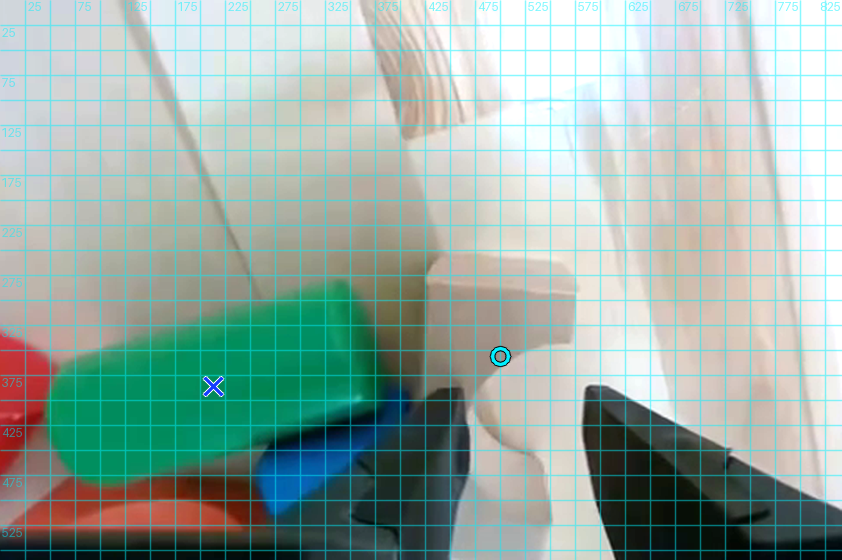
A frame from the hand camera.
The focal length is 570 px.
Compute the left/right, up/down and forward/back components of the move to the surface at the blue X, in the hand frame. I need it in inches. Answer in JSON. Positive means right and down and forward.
{"right_in": -2.4, "down_in": -0.2, "forward_in": 0.1}
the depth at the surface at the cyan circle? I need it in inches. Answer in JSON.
{"answer_in": 4.2}
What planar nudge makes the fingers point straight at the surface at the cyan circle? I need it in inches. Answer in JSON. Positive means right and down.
{"right_in": -0.2, "down_in": -0.4}
